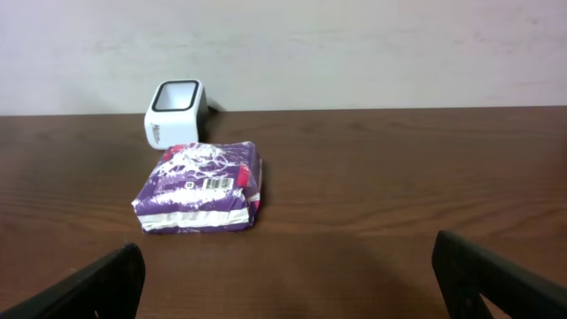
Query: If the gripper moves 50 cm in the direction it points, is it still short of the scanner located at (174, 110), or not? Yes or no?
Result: No.
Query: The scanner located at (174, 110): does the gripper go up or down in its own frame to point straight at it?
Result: Down.
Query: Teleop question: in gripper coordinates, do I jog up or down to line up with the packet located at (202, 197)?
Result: Down.
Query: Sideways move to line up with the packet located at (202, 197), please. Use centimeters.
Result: 8.3 cm to the left.
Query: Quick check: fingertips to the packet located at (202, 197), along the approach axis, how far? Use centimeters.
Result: 18.4 cm.
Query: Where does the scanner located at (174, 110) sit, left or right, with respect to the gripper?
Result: Left.
